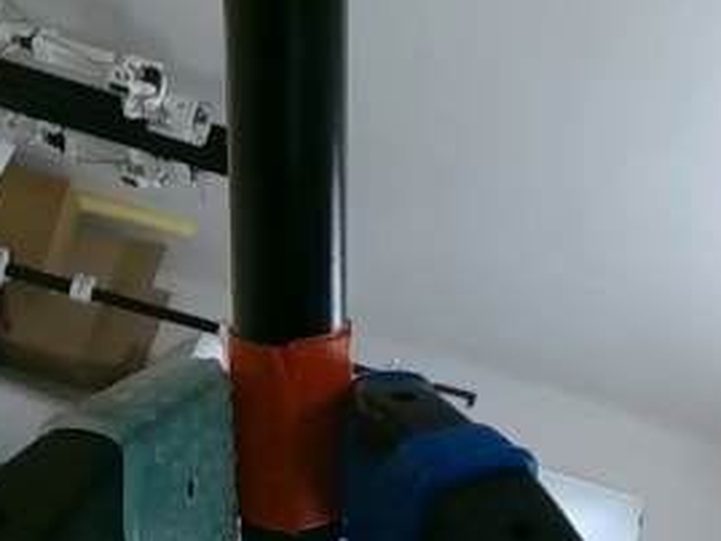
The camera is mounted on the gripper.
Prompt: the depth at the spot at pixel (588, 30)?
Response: approx. 1.66 m

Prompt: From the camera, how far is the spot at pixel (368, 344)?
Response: approx. 2.75 m

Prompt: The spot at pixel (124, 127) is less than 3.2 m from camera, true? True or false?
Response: true

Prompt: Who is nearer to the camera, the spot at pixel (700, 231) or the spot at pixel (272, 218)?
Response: the spot at pixel (272, 218)

